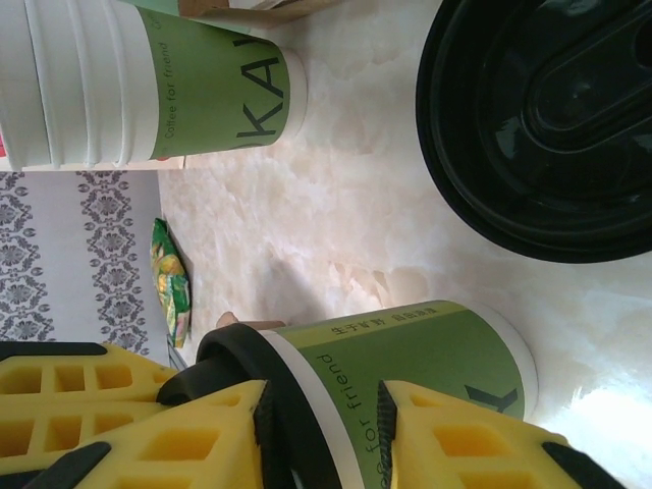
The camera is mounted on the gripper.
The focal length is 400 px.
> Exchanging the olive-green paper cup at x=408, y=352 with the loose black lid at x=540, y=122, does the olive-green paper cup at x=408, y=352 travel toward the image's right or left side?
right
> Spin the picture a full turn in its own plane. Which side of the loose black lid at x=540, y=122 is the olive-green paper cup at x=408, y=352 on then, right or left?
left
